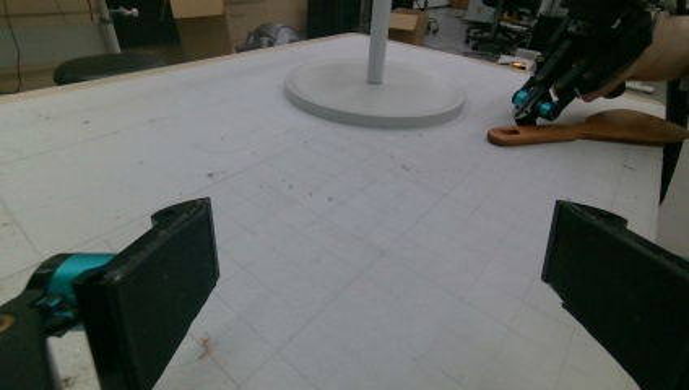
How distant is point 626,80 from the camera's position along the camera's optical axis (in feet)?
1.151

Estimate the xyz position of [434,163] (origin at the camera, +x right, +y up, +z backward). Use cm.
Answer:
(7.4, 2.6, -29.3)

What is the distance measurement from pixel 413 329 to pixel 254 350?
0.071m

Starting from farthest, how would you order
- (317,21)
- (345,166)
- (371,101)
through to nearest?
(317,21), (371,101), (345,166)

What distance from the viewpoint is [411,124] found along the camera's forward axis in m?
0.345

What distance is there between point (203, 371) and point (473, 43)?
12.330 ft

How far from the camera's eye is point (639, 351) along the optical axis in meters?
0.066

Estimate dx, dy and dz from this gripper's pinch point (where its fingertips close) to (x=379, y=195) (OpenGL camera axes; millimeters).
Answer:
(15, 7, -136)

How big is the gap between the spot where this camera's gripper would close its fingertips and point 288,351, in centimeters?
7.7

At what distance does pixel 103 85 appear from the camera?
0.394 meters

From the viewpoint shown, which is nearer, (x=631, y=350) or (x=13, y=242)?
(x=631, y=350)

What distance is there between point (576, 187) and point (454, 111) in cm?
14.2

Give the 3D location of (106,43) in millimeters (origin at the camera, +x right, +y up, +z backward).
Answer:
(-1176, 751, -1726)

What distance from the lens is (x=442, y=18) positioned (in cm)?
389.0

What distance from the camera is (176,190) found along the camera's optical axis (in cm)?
23.9

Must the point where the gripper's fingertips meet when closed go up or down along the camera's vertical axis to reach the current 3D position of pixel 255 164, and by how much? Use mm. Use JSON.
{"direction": "up", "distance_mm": 31}

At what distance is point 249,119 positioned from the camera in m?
0.342

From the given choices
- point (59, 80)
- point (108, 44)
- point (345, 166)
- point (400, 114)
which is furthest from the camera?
point (108, 44)

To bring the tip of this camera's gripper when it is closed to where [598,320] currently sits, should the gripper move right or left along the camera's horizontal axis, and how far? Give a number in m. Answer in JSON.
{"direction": "right", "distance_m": 0.045}

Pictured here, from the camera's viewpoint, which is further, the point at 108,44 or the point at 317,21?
the point at 317,21

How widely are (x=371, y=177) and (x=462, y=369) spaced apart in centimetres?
15.1

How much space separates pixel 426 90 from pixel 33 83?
6.375ft

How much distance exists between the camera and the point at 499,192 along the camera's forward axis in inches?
10.36

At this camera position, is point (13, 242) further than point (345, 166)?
No

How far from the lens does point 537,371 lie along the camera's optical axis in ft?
0.488

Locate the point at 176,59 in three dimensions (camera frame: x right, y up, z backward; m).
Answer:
(-1.033, 0.833, -2.150)

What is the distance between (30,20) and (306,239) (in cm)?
207.2
